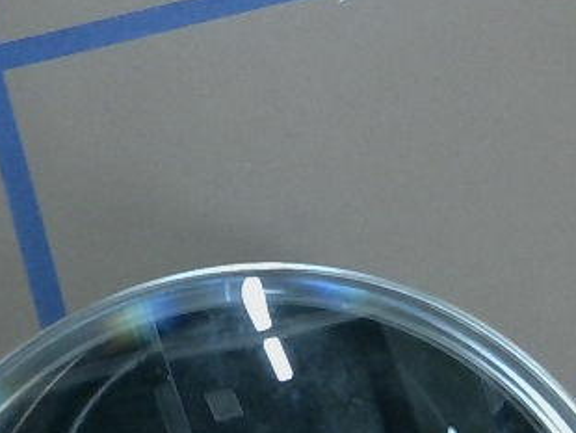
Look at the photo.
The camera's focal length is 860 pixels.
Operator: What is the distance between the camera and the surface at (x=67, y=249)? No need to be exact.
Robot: about 30 centimeters
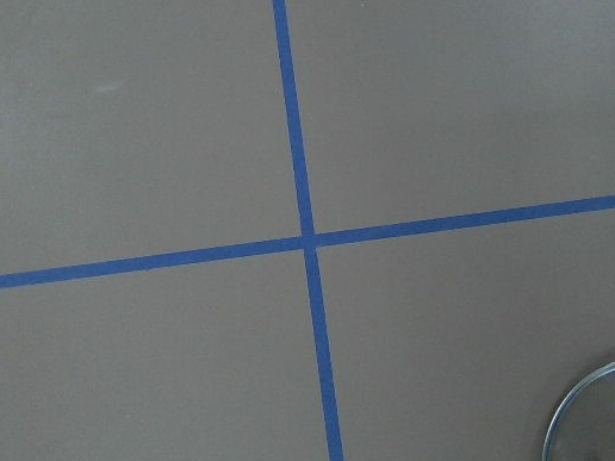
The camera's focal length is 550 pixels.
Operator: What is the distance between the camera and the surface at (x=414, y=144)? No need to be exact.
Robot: about 43 centimeters
